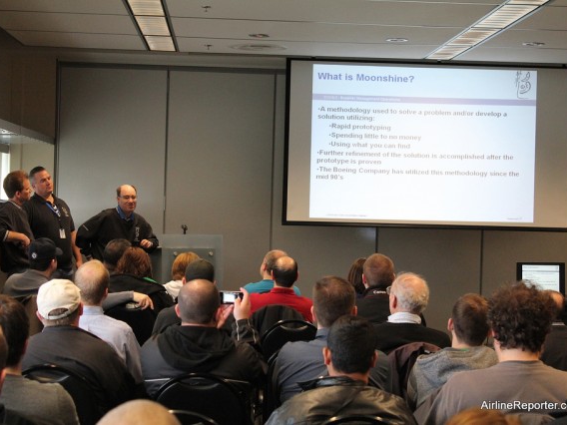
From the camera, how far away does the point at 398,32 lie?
247 inches

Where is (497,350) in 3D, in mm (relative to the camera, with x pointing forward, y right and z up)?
(2624, 770, -497)

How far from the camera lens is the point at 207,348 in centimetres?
309

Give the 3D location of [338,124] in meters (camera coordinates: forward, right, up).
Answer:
(7.61, 0.58, 0.92)

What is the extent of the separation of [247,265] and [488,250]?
9.15 ft

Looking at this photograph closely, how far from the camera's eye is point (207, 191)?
8.16 m

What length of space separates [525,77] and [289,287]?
430cm

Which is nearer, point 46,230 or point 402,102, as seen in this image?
point 46,230

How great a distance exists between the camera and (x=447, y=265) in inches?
330

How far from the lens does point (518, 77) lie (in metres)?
7.67

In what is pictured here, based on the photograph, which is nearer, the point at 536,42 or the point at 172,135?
the point at 536,42

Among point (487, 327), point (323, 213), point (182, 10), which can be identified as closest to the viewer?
point (487, 327)

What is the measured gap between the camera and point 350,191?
766 cm

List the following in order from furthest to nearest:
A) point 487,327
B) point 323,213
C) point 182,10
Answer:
point 323,213, point 182,10, point 487,327

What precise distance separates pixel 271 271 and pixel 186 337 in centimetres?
207

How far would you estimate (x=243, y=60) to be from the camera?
7747 mm

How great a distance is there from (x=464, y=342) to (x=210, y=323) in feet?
3.62

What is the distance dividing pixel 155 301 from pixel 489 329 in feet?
7.63

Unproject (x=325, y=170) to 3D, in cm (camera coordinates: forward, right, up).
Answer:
(764, 45, 45)

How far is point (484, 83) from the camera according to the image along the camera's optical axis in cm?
765

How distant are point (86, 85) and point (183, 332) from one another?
553 cm

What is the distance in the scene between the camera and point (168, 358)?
10.0ft

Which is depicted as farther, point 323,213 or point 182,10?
point 323,213
